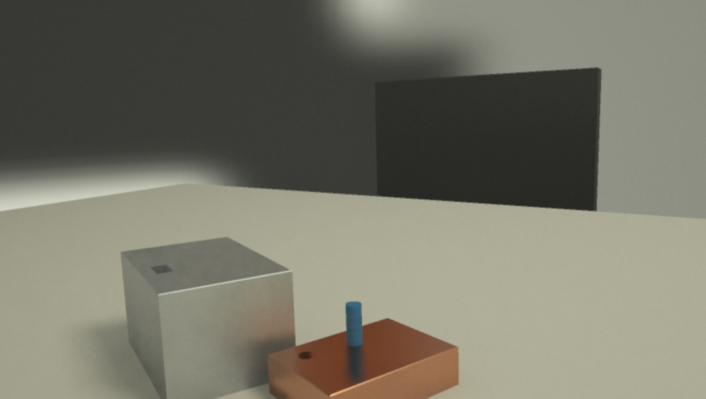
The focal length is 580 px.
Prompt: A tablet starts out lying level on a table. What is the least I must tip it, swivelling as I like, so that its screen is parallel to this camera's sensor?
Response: ~81°

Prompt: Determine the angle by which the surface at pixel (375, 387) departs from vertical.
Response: ~0°

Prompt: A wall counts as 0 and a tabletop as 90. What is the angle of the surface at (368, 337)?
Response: ~90°

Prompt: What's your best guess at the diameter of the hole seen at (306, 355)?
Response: ~1 cm

